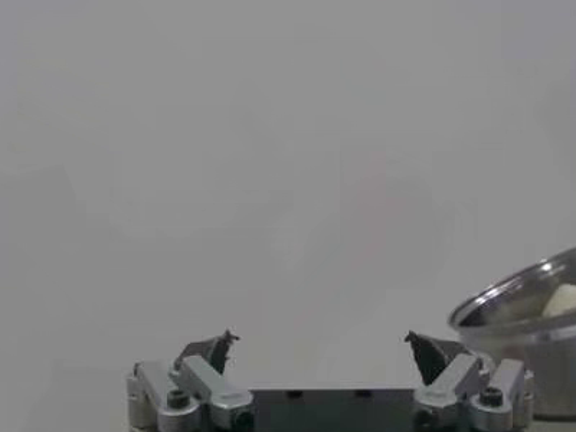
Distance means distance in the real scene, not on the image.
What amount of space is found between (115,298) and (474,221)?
484mm

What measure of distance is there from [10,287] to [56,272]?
2.63 inches

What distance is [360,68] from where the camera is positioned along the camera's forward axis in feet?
2.058

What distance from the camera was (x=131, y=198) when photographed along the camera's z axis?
2.079 ft

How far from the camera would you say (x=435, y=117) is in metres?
0.620

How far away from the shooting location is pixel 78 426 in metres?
0.620

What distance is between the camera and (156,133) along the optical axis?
0.636 meters

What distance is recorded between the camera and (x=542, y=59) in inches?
23.93

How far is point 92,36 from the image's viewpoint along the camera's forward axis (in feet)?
2.097

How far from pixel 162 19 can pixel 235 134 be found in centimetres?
18.0

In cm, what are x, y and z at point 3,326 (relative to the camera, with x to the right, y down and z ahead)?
(-38.3, 14.8, 63.4)

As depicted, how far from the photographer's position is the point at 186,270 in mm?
628

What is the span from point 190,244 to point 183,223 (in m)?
0.028

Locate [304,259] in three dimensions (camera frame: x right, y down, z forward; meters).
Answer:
(0.022, 0.058, 0.626)

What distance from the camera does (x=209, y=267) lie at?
24.73 inches

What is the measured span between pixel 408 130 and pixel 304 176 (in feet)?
0.484

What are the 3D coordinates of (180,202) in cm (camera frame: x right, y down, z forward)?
(-14.2, -1.8, 63.2)

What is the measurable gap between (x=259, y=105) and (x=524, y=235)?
38.6 centimetres
